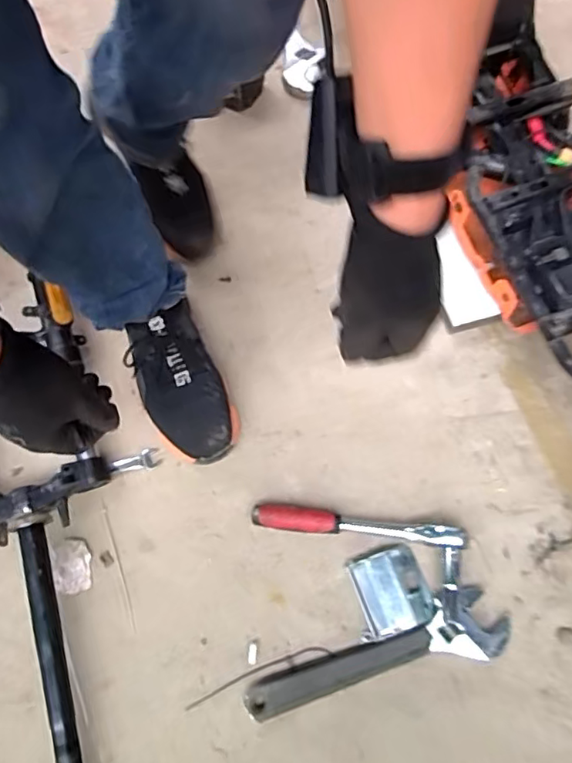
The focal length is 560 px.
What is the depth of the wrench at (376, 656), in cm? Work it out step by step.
Opposite edges: (245, 693), (510, 623)
True size across the view ~ 29.8 cm
Apparent size = sqrt((510 - 245)**2 + (693 - 623)**2) = 274 px
Depth = focal length * true size / apparent size = 560 * 29.8 / 274 = 60.9 cm
